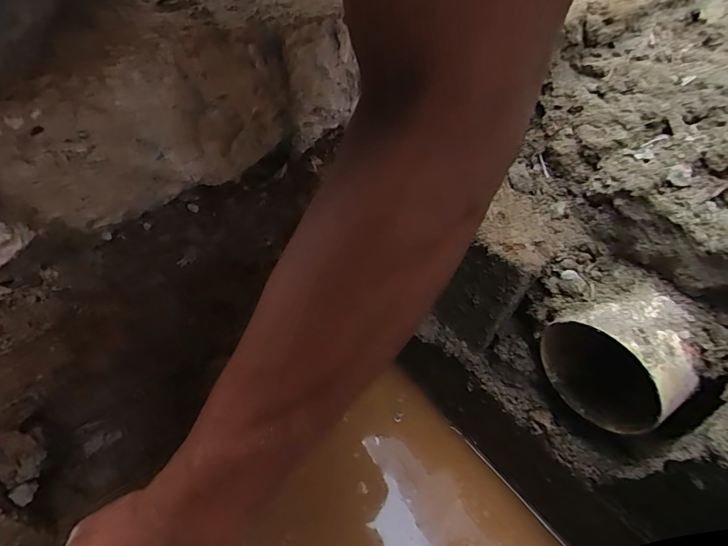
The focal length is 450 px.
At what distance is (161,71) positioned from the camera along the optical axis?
0.286 m

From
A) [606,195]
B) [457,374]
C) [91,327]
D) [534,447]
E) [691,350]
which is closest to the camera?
[91,327]

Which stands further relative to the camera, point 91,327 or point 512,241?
point 512,241

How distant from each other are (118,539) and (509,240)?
35.5cm

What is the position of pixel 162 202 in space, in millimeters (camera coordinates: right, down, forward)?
(-163, -57, 362)

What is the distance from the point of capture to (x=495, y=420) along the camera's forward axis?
50.7 centimetres

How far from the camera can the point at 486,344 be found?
1.575ft

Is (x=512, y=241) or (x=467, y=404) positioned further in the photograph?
(x=467, y=404)

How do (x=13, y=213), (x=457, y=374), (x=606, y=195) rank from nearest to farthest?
(x=13, y=213), (x=606, y=195), (x=457, y=374)

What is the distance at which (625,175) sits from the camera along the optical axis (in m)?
0.375

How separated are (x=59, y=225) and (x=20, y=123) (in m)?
0.074

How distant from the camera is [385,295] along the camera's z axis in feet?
0.521

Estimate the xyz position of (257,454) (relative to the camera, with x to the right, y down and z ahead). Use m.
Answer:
(-0.047, 0.080, 0.197)

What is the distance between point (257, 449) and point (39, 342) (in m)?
0.190

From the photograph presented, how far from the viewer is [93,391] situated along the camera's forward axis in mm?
381

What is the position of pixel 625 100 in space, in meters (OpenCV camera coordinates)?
(0.223, -0.147, 0.383)

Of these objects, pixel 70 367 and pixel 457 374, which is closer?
pixel 70 367

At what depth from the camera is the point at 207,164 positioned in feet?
1.118

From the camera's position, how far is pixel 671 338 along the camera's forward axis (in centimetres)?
35.3

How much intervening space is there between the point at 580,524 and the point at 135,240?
0.505 meters

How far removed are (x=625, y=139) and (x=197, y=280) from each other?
377 mm

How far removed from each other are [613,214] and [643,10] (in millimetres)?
170

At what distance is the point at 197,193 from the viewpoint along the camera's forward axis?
37.4cm
